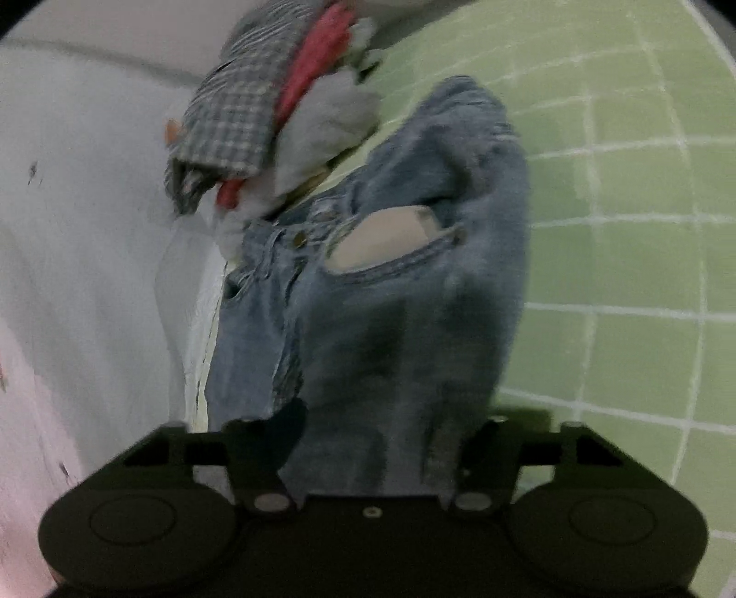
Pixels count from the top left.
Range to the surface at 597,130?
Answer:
That's 121 mm.
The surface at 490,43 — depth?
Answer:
It's 182 mm away.
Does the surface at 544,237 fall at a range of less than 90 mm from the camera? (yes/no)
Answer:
no
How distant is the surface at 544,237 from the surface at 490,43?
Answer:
It comes to 173 mm.
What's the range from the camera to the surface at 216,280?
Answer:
The surface at 216,280 sits about 518 mm away.
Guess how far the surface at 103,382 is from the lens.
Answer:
It's roughly 398 mm from the lens.
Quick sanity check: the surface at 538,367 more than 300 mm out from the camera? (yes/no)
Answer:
no
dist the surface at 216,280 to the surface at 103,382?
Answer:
Looks like 254 mm.
